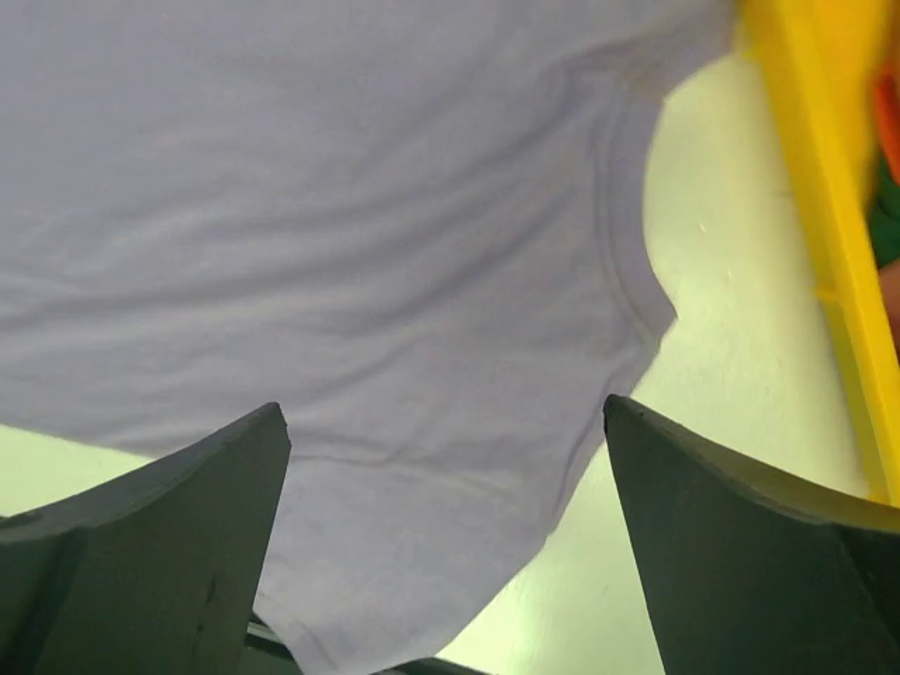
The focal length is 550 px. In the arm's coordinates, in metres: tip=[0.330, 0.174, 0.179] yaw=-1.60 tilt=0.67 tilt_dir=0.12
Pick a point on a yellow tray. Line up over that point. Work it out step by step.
Yellow tray: pixel (820, 49)
Going straight down, the gripper lands at: (484, 309)
Error right in the picture ≈ 0.138 m
Error up in the picture ≈ 0.117 m
Picture right, in the arm's axes = (cos(yaw), sin(yaw)) = (cos(-1.60), sin(-1.60)) = (-0.029, -1.000)
Picture up, in the arm's axes = (-sin(yaw), cos(yaw)) = (1.000, -0.029)
Move = error right * picture right + error up * picture up = 0.138 * (-0.029, -1.000) + 0.117 * (1.000, -0.029) = (0.113, -0.141) m
Goal = tip + move = (0.330, 0.174) + (0.113, -0.141) = (0.443, 0.033) m
Distance to move = sqrt(0.113^2 + (-0.141)^2) = 0.181 m
Already lined up (within 0.02 m)? 0.181 >= 0.02, so no
